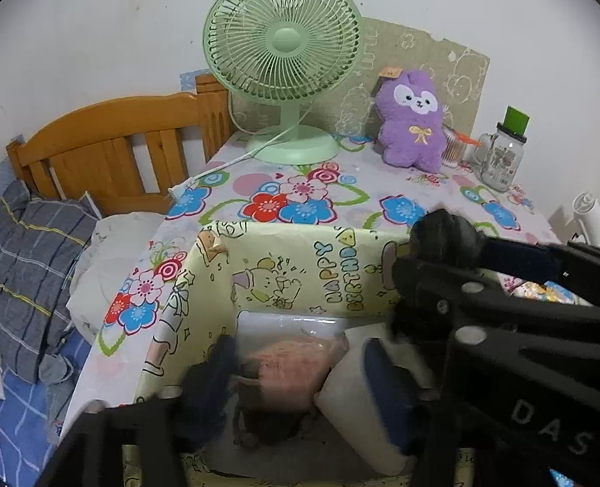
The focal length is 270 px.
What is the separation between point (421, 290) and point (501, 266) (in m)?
0.06

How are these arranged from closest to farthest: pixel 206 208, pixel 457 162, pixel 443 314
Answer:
pixel 443 314, pixel 206 208, pixel 457 162

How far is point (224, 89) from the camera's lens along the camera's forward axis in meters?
0.48

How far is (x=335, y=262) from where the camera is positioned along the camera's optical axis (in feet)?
0.56

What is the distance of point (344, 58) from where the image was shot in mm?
306

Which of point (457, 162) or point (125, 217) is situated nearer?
point (125, 217)

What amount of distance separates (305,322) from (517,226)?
42.8cm

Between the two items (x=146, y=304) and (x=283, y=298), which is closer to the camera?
(x=283, y=298)

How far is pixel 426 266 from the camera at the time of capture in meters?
0.10

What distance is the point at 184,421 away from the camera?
0.06 m

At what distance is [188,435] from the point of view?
0.184 ft

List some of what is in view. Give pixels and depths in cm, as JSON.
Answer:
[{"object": "white soft block", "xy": [350, 385], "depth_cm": 11.6}, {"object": "yellow cartoon-print box", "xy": [293, 267], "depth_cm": 17.5}]

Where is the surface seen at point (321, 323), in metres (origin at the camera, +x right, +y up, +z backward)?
(0.017, -0.064, -0.208)

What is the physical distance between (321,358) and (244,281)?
8.1cm

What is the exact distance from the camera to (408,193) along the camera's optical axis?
15.55 inches

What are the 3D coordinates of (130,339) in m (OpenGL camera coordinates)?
(-0.152, -0.082, -0.195)

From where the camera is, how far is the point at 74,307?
1.050 feet

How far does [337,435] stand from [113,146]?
0.79 meters
